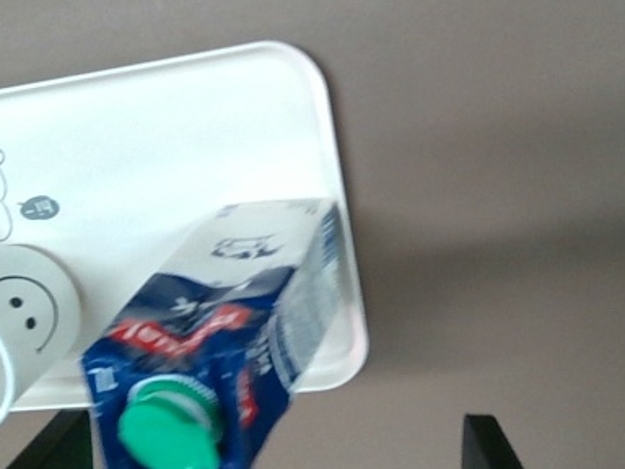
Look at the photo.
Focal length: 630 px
Relative to the camera, the spot at pixel [495, 206] sits at a depth of 14.5 inches.
Comparing the spot at pixel [495, 140] with the milk @ [207, 378], the object at greater depth is the spot at pixel [495, 140].
The Euclidean distance from the spot at pixel [495, 140] to the milk @ [207, 378] measures 8.9 inches.
The distance from the camera to the spot at pixel [404, 375] is 16.3 inches.
The distance from the camera to the spot at pixel [347, 269] is 15.3 inches.
The camera is separated from the spot at pixel [145, 106] by 15.1 inches.
The image puts the spot at pixel [308, 83] at a depth of 14.2 inches.
distance from the spot at pixel [347, 269] to the spot at pixel [404, 375] is roughly 3.3 inches
